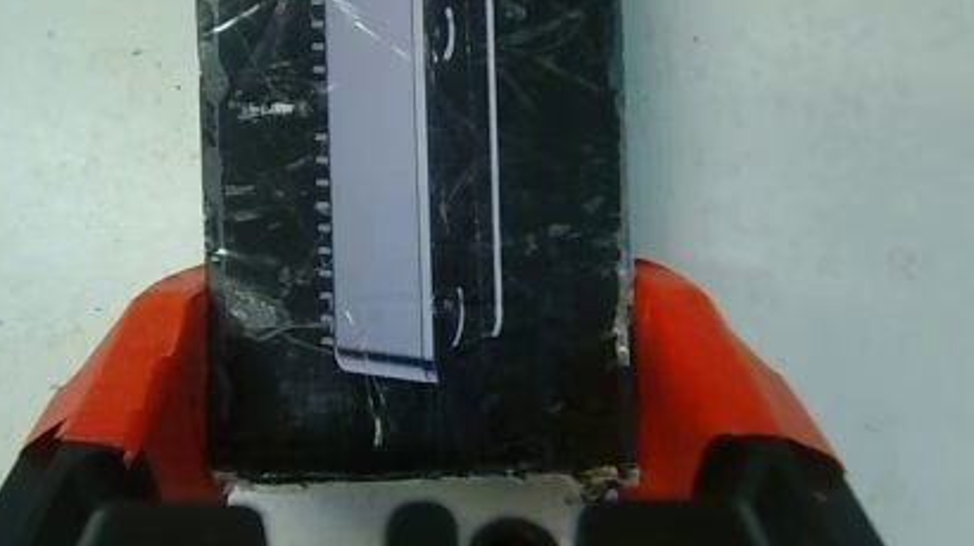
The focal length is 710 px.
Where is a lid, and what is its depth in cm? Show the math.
Position in the image: (412, 105)
Endpoints: (203, 117), (619, 102)
Size in the image = sqrt((619 - 203)**2 + (117 - 102)**2) = 416 px
Real size ~ 6.0 cm
Depth = focal length * real size / size in the image = 710 * 6.0 / 416 = 10.2 cm
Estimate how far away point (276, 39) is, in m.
0.104
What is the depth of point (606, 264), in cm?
10.2
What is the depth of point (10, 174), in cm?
14.7
